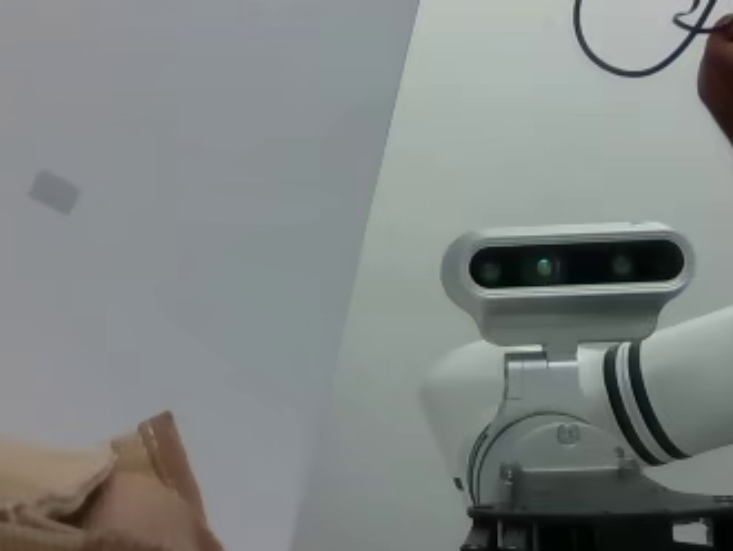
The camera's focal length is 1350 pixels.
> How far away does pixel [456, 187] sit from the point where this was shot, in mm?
2181
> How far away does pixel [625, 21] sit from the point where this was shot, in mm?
2216
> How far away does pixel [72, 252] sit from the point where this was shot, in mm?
897
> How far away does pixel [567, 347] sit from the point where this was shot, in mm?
702
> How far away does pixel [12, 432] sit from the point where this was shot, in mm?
891
